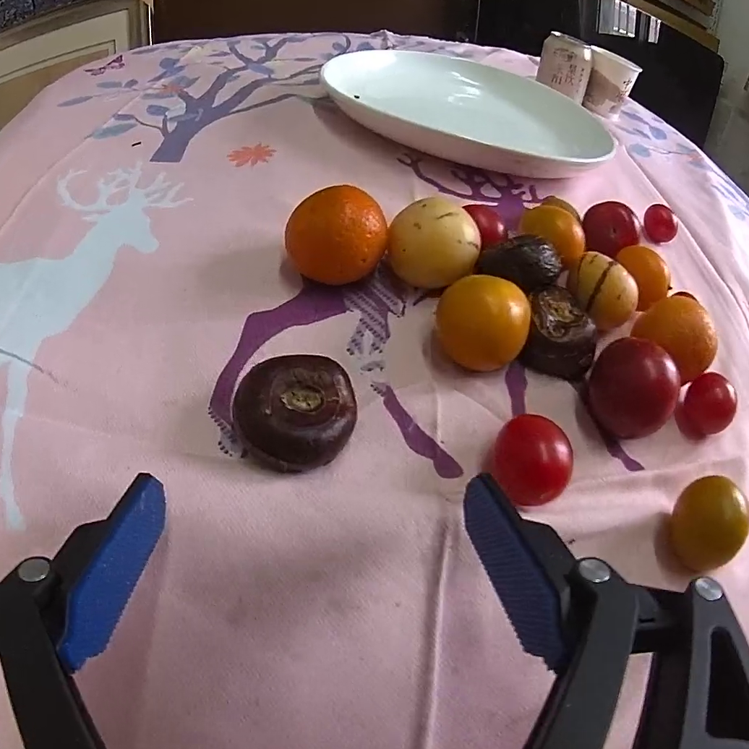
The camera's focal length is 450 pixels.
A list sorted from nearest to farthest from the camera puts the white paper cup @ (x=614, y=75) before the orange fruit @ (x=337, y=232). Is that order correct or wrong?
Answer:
wrong
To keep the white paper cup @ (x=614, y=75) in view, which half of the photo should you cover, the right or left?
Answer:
left
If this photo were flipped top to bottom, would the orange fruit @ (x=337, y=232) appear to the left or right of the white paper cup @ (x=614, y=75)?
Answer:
left
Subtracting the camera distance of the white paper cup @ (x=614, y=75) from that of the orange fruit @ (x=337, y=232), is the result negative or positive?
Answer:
negative
